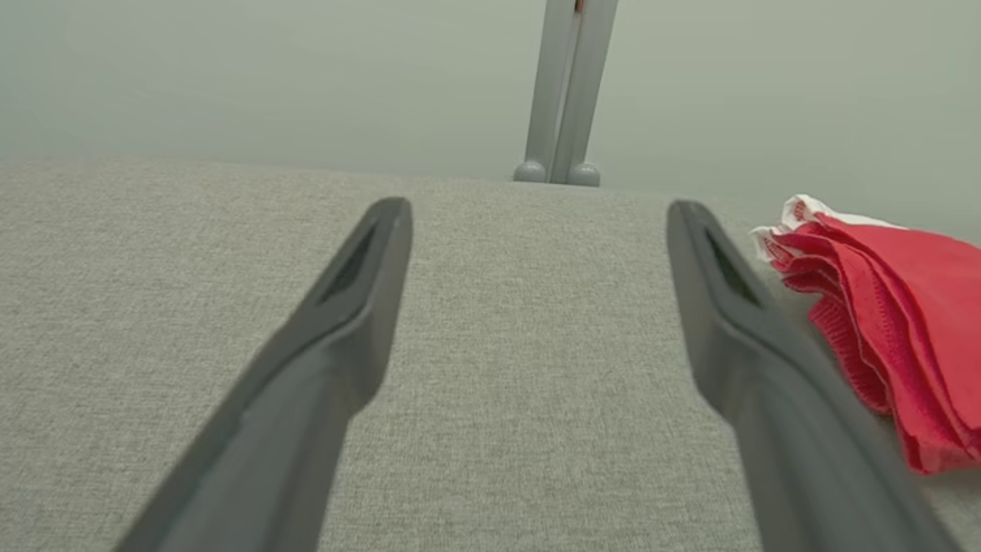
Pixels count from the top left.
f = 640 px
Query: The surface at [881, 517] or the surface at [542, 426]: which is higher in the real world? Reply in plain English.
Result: It's the surface at [881, 517].
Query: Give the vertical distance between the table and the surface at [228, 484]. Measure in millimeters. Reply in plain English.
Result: Its height is 148 millimetres.
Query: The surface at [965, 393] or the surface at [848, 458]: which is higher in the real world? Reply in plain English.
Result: It's the surface at [848, 458].
